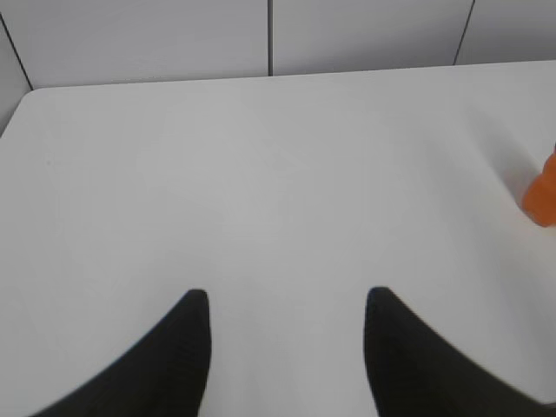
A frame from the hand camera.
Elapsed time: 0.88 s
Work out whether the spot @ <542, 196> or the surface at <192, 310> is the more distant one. It would be the spot @ <542, 196>.
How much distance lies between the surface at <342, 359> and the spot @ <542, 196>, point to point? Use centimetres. roughly 29.3 cm
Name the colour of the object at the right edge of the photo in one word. Orange
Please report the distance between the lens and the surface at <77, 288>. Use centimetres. I'd estimate 41.2 cm.
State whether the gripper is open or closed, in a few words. It is open
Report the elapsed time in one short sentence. The elapsed time is 0.88 s.
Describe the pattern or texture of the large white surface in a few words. plain and smooth
